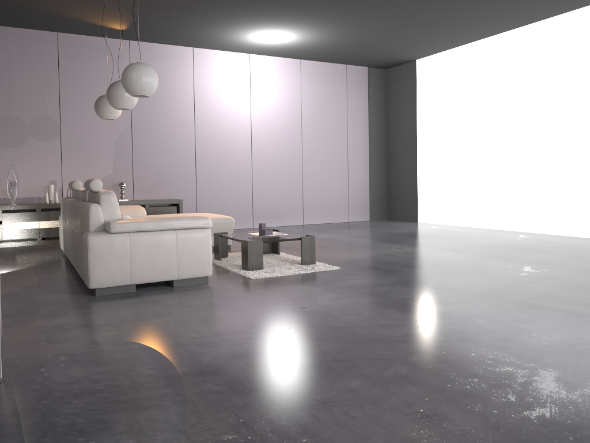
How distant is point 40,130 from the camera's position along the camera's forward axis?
7.26m

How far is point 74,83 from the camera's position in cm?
746

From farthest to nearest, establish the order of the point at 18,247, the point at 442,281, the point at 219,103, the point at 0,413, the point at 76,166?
the point at 219,103 > the point at 76,166 > the point at 18,247 > the point at 442,281 > the point at 0,413

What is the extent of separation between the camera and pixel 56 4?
6217 millimetres

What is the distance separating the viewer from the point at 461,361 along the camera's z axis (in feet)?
7.42

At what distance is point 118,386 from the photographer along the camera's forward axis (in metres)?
2.05

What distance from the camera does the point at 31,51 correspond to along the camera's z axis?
7184 millimetres

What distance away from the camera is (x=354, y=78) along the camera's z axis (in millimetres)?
9795

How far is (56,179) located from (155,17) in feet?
8.91

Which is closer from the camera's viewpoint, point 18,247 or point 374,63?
point 18,247

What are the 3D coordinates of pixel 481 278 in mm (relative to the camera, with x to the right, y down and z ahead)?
(1506, 662, 4122)

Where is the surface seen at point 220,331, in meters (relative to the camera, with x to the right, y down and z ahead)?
(-0.41, 0.74, 2.77)

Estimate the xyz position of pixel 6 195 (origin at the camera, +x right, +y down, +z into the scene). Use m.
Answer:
(-4.00, -0.01, 7.07)

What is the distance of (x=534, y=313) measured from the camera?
3033 millimetres

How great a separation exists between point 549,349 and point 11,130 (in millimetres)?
7140

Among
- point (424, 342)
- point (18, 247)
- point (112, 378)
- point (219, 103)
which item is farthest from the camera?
point (219, 103)

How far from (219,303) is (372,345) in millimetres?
1275

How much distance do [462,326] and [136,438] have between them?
6.03 ft

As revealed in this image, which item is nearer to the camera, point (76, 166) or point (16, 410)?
point (16, 410)

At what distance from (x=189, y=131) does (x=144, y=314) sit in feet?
17.9

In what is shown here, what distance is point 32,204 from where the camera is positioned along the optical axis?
686cm

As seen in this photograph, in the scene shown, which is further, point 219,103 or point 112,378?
point 219,103

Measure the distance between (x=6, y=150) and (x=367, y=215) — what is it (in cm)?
625
